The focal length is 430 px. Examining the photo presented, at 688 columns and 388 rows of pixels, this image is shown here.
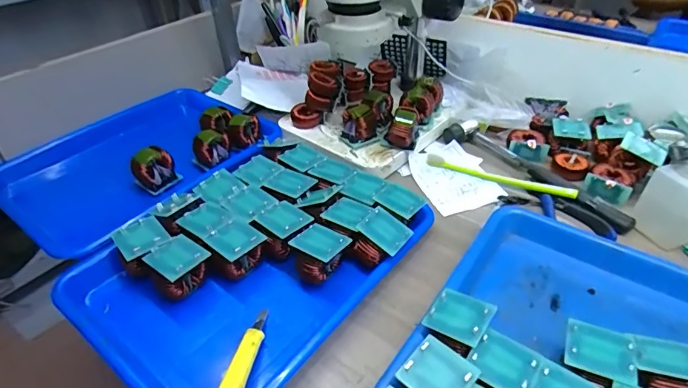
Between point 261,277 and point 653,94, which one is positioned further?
point 653,94

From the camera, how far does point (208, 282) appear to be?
17.14 inches

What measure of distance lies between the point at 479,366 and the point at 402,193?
0.685 feet

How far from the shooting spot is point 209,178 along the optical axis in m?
0.518

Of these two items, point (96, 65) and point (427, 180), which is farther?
point (96, 65)

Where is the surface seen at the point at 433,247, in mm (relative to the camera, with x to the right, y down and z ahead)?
(102, 61, 484)

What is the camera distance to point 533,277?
1.451 ft

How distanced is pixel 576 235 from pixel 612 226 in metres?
0.058

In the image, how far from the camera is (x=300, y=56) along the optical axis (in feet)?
2.544

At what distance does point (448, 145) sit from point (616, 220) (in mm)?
238

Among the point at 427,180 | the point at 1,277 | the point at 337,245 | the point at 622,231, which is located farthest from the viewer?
the point at 1,277

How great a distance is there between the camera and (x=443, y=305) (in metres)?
0.366

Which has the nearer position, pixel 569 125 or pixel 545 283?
pixel 545 283

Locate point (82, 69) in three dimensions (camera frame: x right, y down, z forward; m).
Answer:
(-0.400, -0.191, 0.655)

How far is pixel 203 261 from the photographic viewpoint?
421 millimetres

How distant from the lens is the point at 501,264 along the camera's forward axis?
0.457 meters

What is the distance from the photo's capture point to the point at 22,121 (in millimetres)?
709

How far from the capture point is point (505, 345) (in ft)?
1.096

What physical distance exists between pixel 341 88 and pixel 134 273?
0.372m

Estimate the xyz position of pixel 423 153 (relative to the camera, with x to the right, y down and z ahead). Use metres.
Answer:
(0.115, -0.059, 0.621)

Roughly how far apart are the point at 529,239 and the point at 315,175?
25.8cm

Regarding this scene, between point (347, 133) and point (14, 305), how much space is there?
134.9cm

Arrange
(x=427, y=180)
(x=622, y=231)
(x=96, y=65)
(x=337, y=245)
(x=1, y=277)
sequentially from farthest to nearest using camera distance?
(x=1, y=277) → (x=96, y=65) → (x=427, y=180) → (x=622, y=231) → (x=337, y=245)
